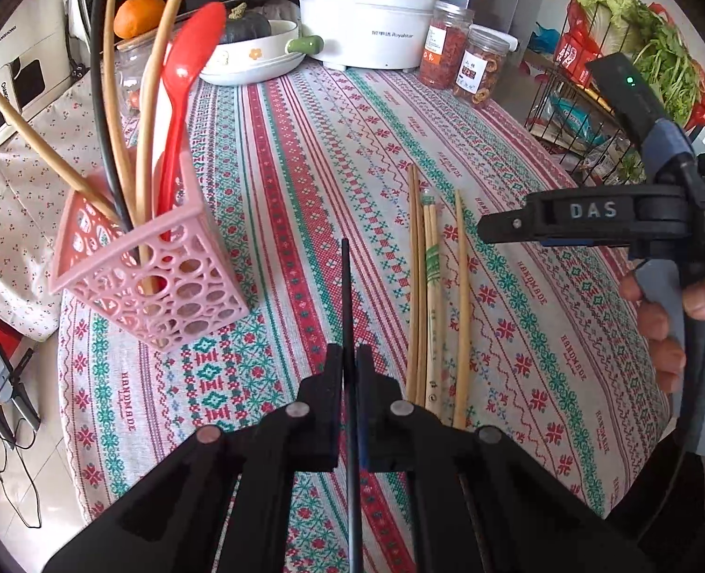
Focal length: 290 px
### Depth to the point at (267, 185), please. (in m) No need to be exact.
0.22 m

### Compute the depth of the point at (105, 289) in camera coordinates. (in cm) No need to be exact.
9 cm

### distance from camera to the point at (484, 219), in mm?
159 mm

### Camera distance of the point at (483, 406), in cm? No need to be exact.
15 cm

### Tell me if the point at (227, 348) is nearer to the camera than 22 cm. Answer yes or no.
Yes

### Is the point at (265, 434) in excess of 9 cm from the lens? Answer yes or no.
No

